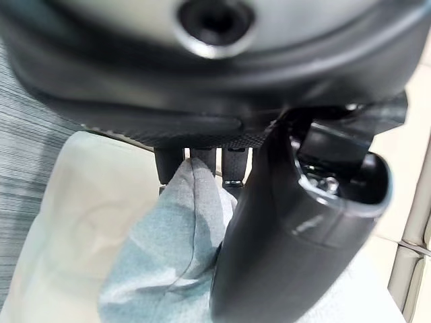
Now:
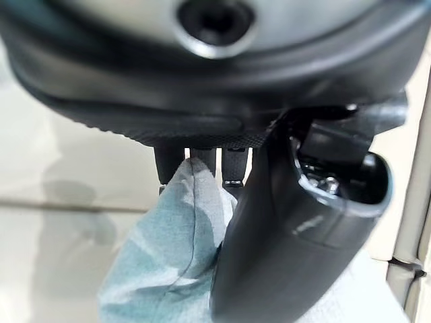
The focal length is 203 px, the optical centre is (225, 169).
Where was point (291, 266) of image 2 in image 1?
on the gripper
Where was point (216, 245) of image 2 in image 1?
moved
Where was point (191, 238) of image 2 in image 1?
moved
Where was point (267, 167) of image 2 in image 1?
on the gripper
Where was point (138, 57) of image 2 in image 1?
on the gripper
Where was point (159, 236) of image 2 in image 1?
moved
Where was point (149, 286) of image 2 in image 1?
moved
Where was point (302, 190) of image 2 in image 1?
on the gripper
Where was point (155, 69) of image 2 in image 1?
on the gripper
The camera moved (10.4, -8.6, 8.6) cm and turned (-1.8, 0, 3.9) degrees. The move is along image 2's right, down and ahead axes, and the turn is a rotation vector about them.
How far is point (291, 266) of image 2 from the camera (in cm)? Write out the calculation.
Match in image 1: it moves with the camera, so can't triangulate
Depth: about 6.2 cm
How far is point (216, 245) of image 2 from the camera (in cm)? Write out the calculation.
Match in image 1: it moved, so can't triangulate
Depth: about 8.3 cm
